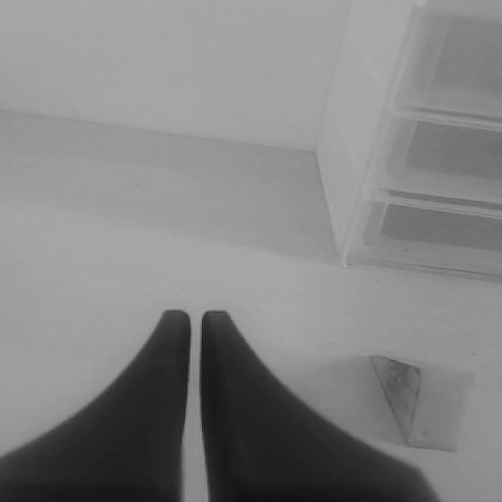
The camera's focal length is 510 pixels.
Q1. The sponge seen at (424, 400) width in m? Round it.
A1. Side to side, the width of the sponge seen at (424, 400) is about 0.05m.

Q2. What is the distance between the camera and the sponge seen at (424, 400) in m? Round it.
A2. The sponge seen at (424, 400) sits 0.31m from the camera.

